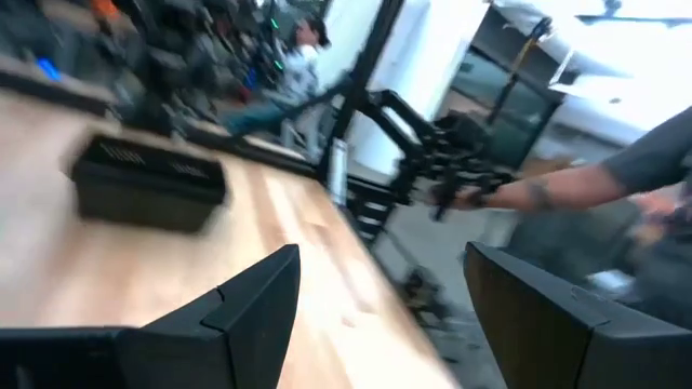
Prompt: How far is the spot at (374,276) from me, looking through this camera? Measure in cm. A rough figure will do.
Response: 53

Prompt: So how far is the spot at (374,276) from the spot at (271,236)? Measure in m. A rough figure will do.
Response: 0.16

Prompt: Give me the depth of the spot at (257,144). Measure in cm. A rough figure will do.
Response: 84

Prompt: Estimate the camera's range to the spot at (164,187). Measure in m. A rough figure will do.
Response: 0.37

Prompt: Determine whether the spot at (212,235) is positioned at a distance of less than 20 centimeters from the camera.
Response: Nope.

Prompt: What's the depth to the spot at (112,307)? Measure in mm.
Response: 286

